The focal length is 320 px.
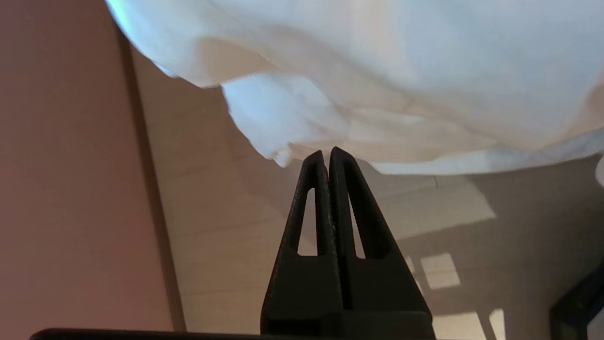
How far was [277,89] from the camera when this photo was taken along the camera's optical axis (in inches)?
11.08

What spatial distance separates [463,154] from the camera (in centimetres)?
41.5

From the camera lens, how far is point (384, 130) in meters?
0.292

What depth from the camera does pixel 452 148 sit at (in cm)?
38.5

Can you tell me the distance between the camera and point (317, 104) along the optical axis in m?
0.275

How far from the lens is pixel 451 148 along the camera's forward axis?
390mm

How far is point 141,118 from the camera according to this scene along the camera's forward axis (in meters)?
1.018

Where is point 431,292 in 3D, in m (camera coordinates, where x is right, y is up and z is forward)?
(0.313, -0.295, 0.755)

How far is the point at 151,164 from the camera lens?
1019 mm

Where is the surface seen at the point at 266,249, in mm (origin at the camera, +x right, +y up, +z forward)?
(-101, -230, 914)

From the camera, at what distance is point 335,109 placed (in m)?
0.277
